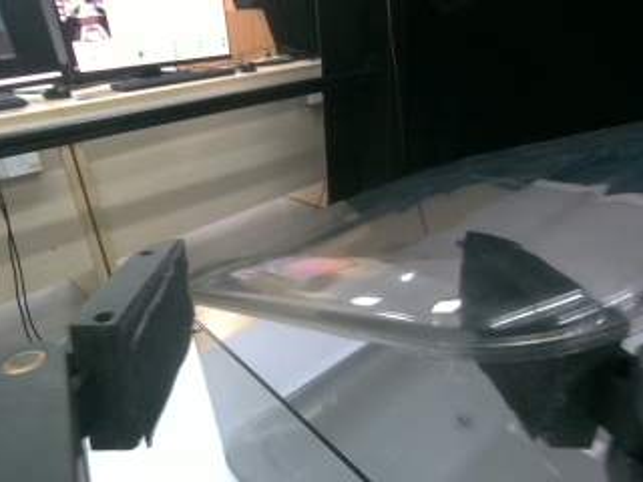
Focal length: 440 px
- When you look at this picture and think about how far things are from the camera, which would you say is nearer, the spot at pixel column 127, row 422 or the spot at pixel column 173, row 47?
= spot at pixel column 127, row 422
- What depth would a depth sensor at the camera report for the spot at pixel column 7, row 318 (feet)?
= 4.9
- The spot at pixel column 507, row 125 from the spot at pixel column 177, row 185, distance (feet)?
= 3.4
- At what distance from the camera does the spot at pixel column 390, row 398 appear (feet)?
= 0.9
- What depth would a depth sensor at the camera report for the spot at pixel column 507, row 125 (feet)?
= 4.2
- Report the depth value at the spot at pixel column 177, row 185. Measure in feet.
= 4.7
